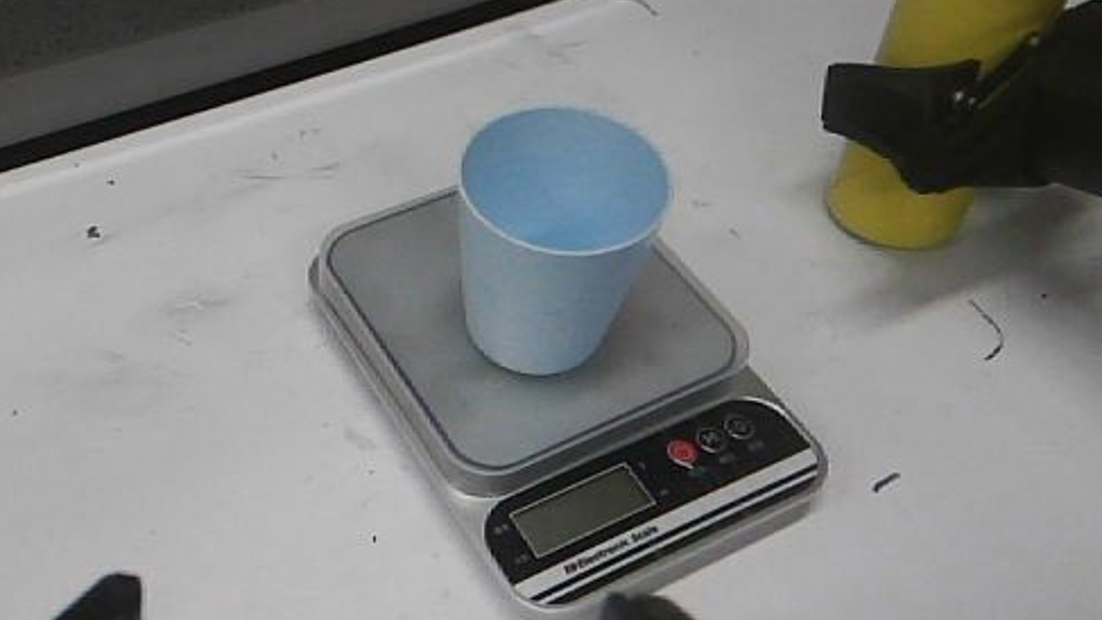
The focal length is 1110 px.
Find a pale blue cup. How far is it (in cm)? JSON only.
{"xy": [562, 184], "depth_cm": 42.9}
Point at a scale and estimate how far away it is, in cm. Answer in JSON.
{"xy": [616, 474], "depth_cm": 43.3}
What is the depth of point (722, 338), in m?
0.460
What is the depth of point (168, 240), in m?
0.535
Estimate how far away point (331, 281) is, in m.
0.473
